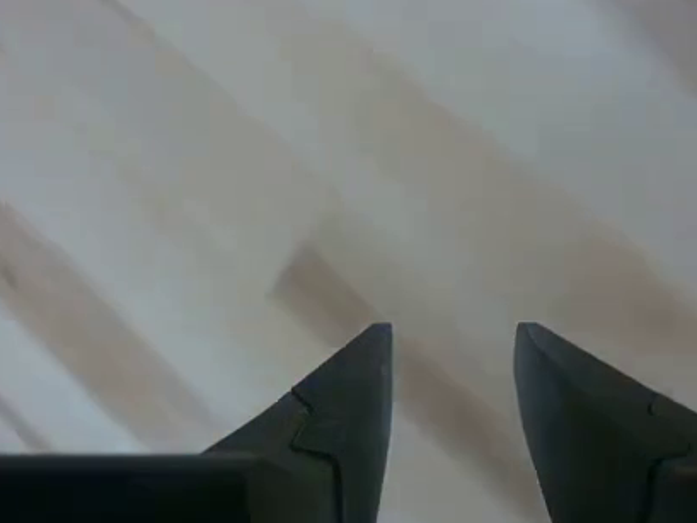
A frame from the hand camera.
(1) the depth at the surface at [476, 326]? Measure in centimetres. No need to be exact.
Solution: 17 centimeters
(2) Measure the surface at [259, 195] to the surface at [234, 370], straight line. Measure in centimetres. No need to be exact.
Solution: 7 centimeters
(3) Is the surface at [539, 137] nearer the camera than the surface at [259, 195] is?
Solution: Yes
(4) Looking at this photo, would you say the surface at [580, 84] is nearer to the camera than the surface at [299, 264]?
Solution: Yes
